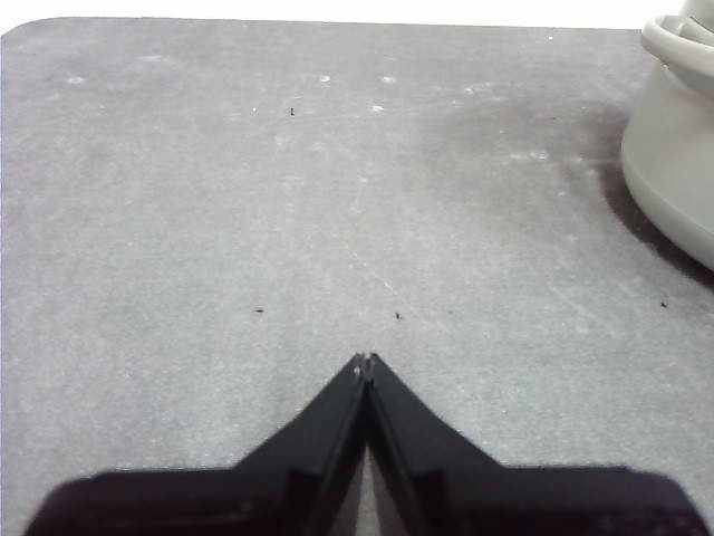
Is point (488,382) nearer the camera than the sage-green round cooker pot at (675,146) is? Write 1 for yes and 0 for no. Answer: 1
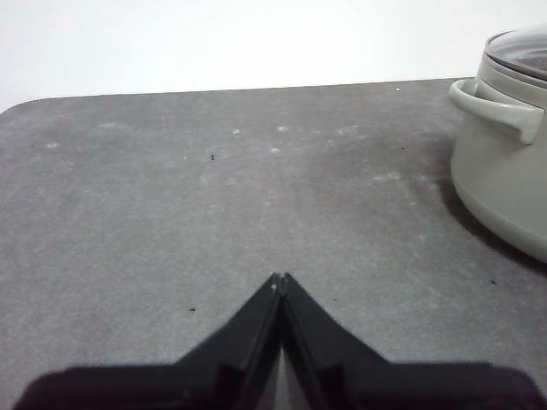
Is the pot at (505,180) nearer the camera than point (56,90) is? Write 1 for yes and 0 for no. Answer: 1
